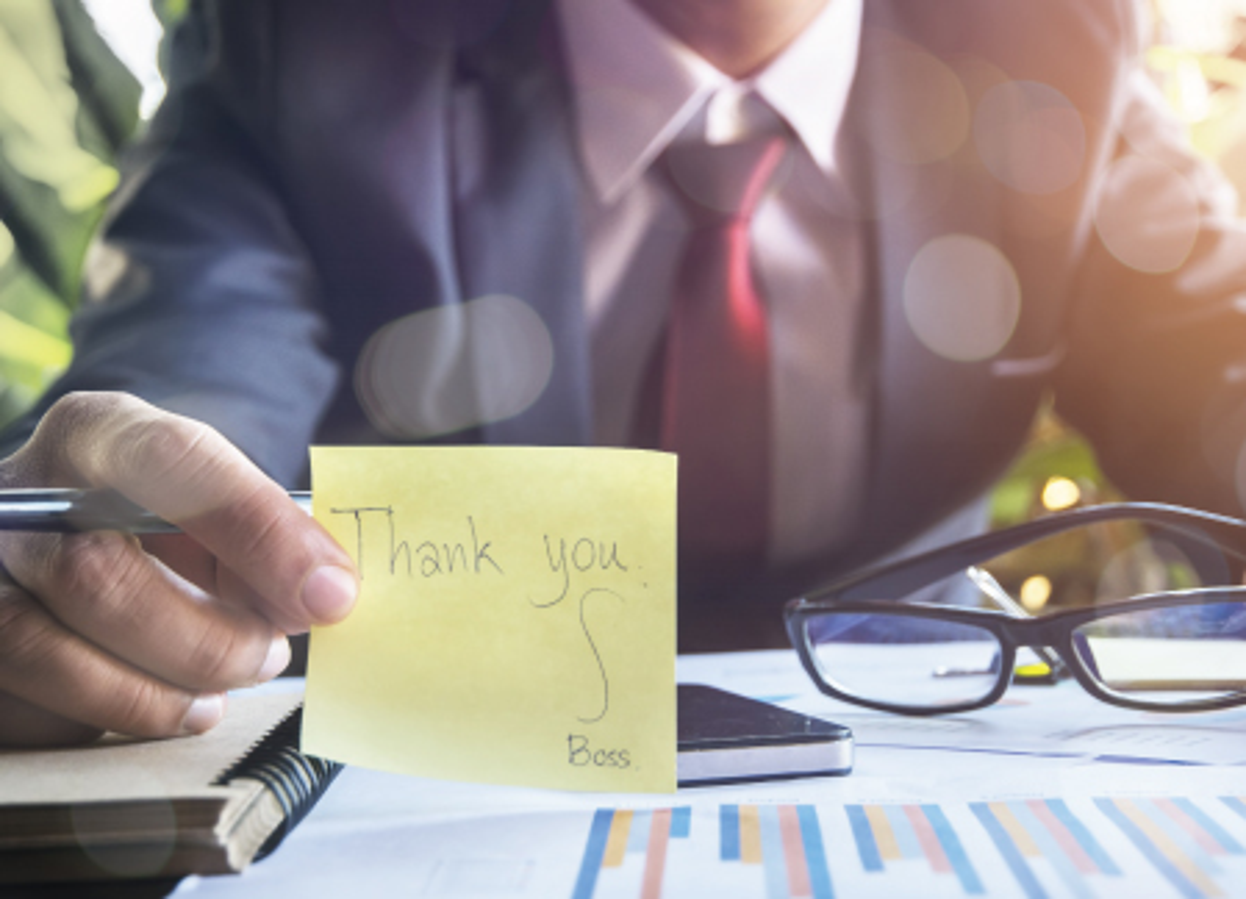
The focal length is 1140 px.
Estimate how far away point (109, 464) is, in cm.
23.6
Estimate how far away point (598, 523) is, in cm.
22.0
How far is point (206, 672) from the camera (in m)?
0.239
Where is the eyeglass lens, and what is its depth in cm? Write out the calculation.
Position in the image: (906, 658)
Edges: (811, 645), (997, 672)
Apparent size = sqrt((997 - 811)**2 + (672 - 645)**2) = 188 px
Real size ~ 5.5 cm
Depth = focal length * real size / apparent size = 1140 * 5.5 / 188 = 33.4 cm
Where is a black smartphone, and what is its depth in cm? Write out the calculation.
Position in the image: (753, 739)
Edges: (678, 731), (850, 753)
Apparent size = sqrt((850 - 678)**2 + (753 - 731)**2) = 173 px
Real size ~ 3.6 cm
Depth = focal length * real size / apparent size = 1140 * 3.6 / 173 = 23.7 cm
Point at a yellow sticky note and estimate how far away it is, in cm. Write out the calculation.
Position in the image: (500, 617)
Edges: (317, 520), (672, 670)
Apparent size = sqrt((672 - 317)**2 + (670 - 520)**2) = 385 px
Real size ~ 7.5 cm
Depth = focal length * real size / apparent size = 1140 * 7.5 / 385 = 22.2 cm
